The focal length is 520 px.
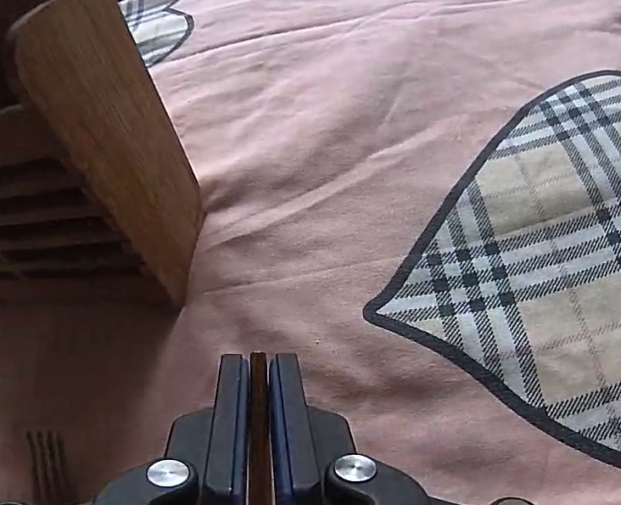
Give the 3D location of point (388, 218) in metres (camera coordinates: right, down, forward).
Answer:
(0.035, -0.015, 0.232)

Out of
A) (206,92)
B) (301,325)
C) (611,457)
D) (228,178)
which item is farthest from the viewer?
(206,92)

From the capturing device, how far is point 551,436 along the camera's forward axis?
0.16 m

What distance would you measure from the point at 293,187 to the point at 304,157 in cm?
1.9

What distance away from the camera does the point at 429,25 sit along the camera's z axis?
0.31m

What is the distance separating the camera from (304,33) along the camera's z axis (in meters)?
0.34

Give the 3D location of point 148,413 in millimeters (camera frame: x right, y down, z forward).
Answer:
(-64, 66, 197)

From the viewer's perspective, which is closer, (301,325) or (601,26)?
(301,325)

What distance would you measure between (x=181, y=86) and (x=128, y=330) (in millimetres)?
180

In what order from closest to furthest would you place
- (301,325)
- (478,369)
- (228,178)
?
(478,369), (301,325), (228,178)

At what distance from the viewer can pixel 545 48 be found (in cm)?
27.5

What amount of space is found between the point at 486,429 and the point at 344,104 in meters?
0.19

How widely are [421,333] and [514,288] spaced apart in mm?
42

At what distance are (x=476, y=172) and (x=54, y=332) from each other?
0.703ft

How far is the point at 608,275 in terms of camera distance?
0.615 feet

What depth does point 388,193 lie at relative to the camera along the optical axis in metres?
0.24

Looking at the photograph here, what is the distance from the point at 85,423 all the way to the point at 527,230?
8.02 inches

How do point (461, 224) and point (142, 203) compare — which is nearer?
point (142, 203)

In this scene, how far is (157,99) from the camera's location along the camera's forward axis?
0.21 m

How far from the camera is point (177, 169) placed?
0.749 feet

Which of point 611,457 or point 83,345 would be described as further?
point 83,345

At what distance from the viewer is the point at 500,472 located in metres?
0.16

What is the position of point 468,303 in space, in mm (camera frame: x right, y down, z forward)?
(63, 20, 199)
